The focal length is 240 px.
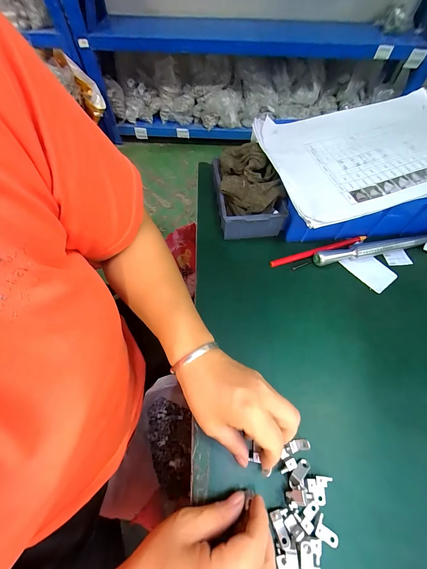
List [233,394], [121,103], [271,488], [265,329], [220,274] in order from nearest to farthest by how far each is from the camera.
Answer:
1. [233,394]
2. [271,488]
3. [265,329]
4. [220,274]
5. [121,103]

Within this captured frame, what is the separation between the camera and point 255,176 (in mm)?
364

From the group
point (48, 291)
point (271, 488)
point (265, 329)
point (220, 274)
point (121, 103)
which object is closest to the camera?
point (48, 291)

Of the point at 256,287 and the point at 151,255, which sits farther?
the point at 256,287

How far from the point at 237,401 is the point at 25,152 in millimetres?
223

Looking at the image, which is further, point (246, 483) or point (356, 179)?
point (356, 179)

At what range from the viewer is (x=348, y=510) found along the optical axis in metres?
0.230

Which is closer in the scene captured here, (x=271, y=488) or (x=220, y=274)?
(x=271, y=488)

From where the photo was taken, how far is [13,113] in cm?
11.6

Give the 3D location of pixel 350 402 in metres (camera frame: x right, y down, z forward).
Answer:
(0.157, 0.135, 0.270)

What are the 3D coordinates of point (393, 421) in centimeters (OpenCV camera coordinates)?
(19.8, 15.1, 26.1)

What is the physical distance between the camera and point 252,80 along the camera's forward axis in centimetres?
197.7

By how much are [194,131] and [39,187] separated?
7.315ft

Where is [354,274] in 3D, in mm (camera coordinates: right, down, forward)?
(213, -15, 358)

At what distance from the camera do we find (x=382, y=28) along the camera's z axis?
1.241 metres

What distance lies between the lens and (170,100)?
1.962 m

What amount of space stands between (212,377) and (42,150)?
20.5 cm

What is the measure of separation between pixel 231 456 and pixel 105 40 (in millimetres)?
2899

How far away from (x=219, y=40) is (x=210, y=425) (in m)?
2.260

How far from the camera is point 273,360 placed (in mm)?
301

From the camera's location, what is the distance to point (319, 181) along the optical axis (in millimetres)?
320

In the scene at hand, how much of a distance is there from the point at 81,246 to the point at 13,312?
9.2 cm

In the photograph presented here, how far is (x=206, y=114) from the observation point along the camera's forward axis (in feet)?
6.232
